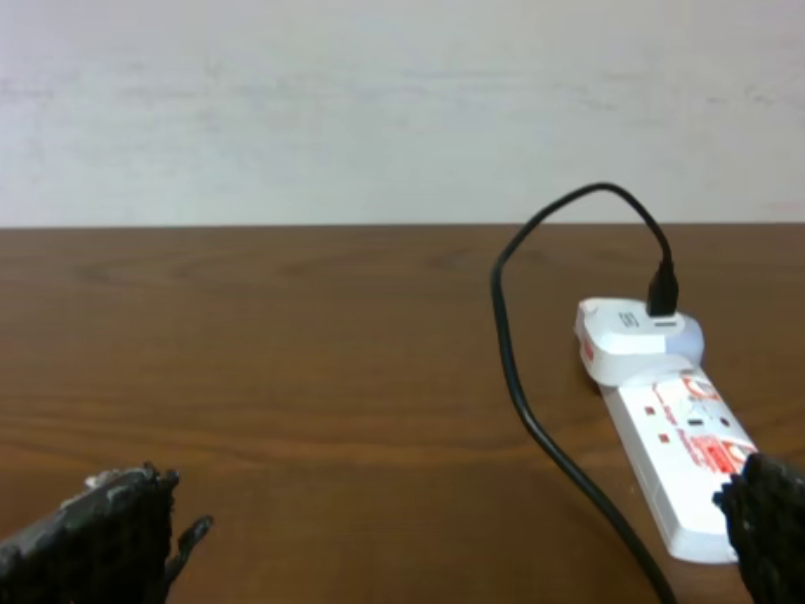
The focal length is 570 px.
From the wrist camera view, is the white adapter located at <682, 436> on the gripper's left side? no
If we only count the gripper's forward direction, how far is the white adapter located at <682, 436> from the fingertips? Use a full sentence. Only counting the approach direction, the white adapter located at <682, 436> is forward of the fingertip plane by 0.179 meters.
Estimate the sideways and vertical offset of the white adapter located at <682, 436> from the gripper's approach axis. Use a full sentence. To line the gripper up with the white adapter located at <682, 436> in its own frame, it should move 0.133 meters right and 0.119 meters down.
